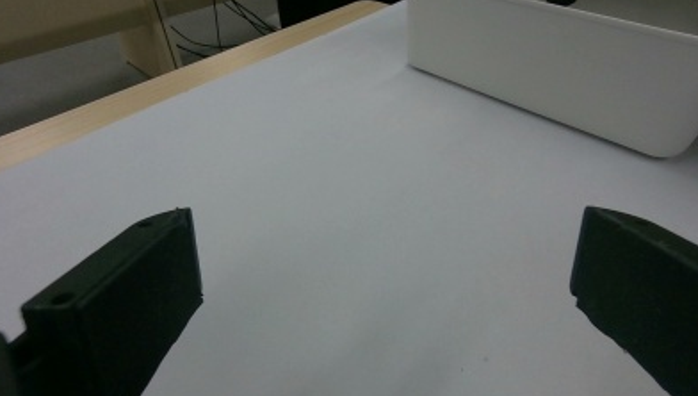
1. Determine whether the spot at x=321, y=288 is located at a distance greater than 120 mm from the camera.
yes
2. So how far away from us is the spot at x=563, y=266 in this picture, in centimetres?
approximately 23.4 cm
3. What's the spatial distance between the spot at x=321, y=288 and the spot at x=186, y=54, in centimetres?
approximately 203.8 cm
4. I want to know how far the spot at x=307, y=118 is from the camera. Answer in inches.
approximately 13.9 in
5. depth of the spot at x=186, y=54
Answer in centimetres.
approximately 192.9 cm
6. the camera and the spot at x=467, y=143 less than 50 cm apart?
yes
